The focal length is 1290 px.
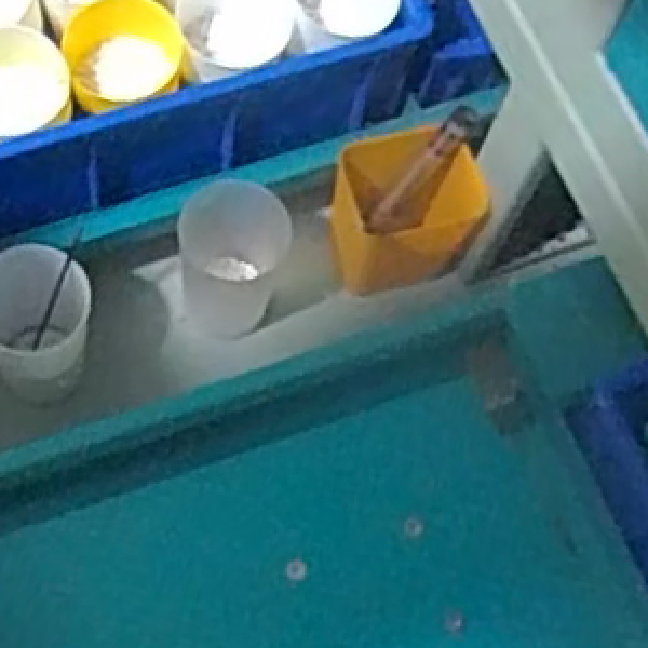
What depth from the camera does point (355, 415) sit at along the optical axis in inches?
28.03

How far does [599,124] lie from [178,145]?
0.765 feet

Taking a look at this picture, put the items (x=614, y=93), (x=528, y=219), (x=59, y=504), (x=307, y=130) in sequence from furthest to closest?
1. (x=528, y=219)
2. (x=307, y=130)
3. (x=59, y=504)
4. (x=614, y=93)

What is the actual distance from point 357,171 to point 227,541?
22.2 cm

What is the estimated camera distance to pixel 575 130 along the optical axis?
61.6 centimetres

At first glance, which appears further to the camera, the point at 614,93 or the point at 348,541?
the point at 348,541

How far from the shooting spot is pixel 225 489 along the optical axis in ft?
2.278

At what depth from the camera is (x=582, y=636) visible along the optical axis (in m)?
0.697

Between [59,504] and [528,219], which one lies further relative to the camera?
[528,219]

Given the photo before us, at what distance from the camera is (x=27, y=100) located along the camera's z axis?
68.0 centimetres

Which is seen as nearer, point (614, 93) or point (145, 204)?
point (614, 93)

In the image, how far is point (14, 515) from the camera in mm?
667

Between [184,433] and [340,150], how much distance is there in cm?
18.6

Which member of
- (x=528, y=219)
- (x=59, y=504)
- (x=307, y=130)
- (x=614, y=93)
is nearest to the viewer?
(x=614, y=93)

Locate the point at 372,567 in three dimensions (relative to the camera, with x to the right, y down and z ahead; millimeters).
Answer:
(25, 129, 696)

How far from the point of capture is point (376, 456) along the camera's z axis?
2.327ft

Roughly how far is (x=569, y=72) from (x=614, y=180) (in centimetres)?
5.4

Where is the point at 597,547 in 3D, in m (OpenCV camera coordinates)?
(0.146, 0.120, 0.718)

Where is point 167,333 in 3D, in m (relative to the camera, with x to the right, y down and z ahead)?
(-0.097, 0.006, 0.795)

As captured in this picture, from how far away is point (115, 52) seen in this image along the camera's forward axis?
0.690 metres

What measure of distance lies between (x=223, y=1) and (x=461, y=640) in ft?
1.202

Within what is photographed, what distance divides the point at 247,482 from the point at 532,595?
0.531 ft

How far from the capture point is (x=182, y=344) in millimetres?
794
